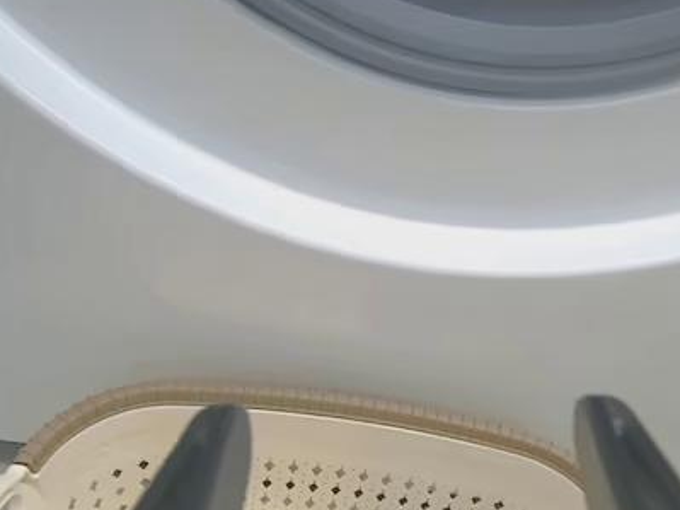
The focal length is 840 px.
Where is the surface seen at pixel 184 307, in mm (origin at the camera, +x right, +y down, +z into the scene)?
(-69, 24, 381)

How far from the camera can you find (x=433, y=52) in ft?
1.021

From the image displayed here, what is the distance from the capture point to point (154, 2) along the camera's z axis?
0.958ft

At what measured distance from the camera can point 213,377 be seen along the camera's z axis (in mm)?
416

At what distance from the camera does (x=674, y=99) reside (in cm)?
31.8

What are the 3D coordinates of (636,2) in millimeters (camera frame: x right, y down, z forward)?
(107, -91, 296)

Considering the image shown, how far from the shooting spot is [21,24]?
297 millimetres

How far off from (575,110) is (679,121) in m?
0.042

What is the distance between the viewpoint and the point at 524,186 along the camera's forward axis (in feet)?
1.144

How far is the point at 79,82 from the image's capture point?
314 millimetres

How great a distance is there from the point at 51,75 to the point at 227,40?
6.4cm

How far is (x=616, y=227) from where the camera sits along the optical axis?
35.2 centimetres

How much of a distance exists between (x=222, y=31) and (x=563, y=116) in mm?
134

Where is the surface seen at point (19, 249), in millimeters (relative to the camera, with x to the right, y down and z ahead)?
(-132, -2, 353)

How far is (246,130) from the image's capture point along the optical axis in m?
0.335
